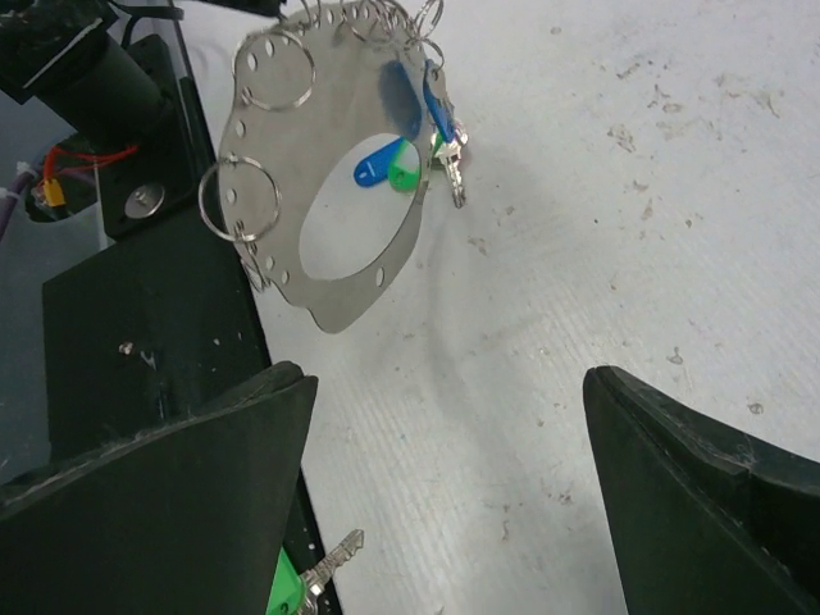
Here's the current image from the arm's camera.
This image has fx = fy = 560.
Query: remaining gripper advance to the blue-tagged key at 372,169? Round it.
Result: Around 20 cm to go.
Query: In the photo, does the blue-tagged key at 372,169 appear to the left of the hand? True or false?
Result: true
